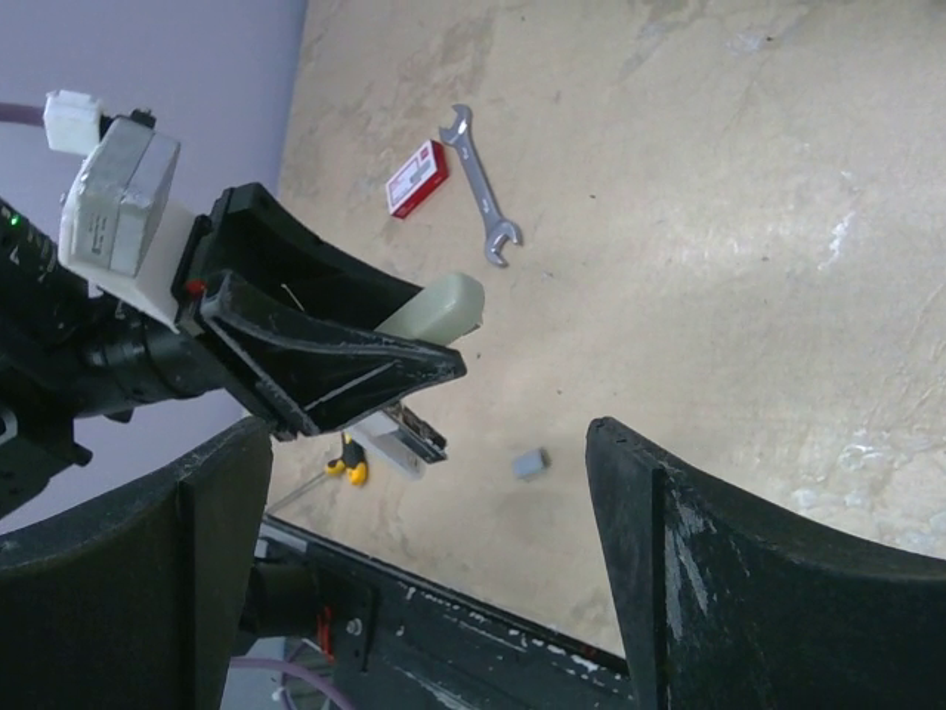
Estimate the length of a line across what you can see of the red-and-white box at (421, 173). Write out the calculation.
Actual span ≈ 7.1 cm
Opposite edges: (389, 206), (444, 151)
Span in pixels = sqrt((444 - 389)^2 + (206 - 151)^2) = 78 px
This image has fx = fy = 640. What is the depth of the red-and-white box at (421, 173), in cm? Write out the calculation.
Distance from the camera = focal length * actual span / span in pixels = 640 * 7.1 / 78 = 58.3 cm
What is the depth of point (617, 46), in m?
0.436
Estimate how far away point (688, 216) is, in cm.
37.4
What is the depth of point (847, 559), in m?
0.067
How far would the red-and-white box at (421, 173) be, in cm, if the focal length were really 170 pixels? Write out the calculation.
Distance from the camera = focal length * actual span / span in pixels = 170 * 7.1 / 78 = 15.5 cm
